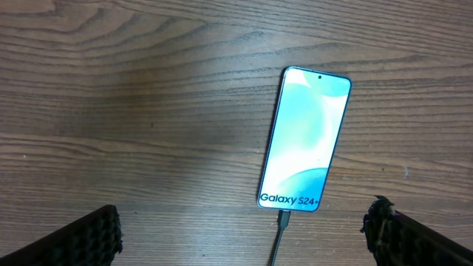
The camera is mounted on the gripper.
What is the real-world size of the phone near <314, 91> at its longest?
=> 15.6 centimeters
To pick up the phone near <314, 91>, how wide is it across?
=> 7.4 centimeters
